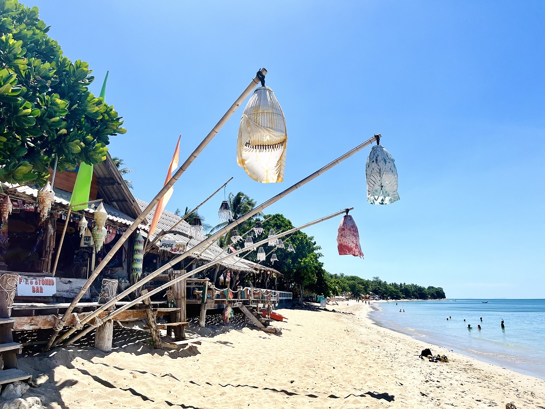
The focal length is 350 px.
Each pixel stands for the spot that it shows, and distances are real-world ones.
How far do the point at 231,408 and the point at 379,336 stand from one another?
64.8 ft

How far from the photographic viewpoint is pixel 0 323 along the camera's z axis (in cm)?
512

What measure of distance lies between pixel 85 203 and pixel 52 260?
5.52 m

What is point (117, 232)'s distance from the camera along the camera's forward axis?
1272 cm

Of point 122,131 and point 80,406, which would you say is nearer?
point 80,406

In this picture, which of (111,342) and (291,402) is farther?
(111,342)

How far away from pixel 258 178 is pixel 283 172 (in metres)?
0.34

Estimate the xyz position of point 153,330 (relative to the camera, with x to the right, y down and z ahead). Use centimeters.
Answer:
(-323, 342, 950)

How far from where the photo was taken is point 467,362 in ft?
53.4

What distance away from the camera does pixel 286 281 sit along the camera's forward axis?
44.0 m

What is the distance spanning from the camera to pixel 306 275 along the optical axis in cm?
4072

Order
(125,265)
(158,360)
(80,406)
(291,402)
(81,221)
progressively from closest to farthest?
(80,406) < (291,402) < (158,360) < (81,221) < (125,265)

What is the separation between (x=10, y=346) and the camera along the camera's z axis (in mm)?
5094

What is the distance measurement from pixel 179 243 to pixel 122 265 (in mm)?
2478

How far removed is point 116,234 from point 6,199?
16.3 feet

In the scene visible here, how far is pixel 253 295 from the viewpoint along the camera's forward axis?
18.8 metres

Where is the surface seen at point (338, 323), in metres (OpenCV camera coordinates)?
(5.56, 10.09, 29.58)

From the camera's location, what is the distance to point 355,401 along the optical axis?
7.75 meters

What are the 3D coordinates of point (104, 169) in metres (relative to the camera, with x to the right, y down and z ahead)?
(-6.48, -1.36, 13.51)

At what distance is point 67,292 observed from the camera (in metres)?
9.69

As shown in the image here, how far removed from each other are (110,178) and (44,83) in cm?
749

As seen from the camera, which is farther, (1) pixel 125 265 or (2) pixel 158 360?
(1) pixel 125 265

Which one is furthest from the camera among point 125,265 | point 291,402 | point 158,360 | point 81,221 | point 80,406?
point 125,265
